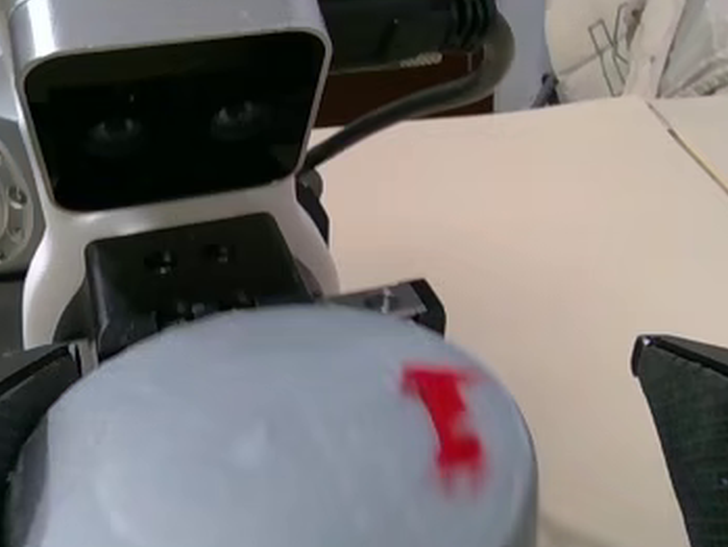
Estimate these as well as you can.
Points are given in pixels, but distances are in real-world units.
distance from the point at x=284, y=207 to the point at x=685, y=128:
53.3 centimetres
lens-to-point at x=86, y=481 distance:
7.3 centimetres
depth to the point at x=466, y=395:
7.8 centimetres
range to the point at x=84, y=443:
7.6 centimetres
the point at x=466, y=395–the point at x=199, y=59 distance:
5.7 centimetres
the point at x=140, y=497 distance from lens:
7.0 centimetres
